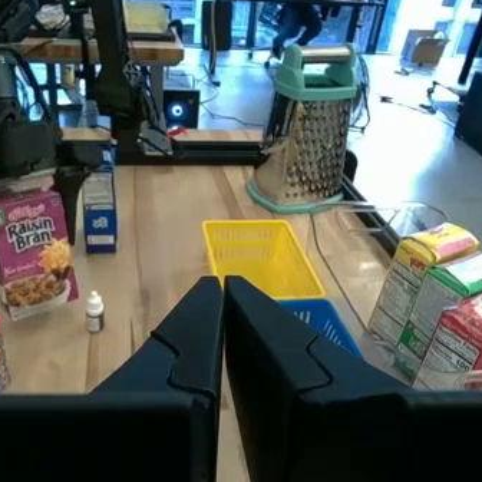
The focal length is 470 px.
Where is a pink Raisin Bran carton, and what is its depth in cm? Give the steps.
Location: (22, 214)
Edges: (17, 191), (44, 312)
Span in the image = sqrt((44 - 17)**2 + (312 - 191)**2) = 124 px
Physical span ~ 12.7 cm
Distance from the camera = focal length * physical span / span in the image = 470 * 12.7 / 124 = 48.1 cm
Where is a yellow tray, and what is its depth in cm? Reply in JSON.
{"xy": [254, 247], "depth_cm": 60.4}
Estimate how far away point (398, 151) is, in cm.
314.8
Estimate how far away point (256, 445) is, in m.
0.077
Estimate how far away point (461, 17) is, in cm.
445.8
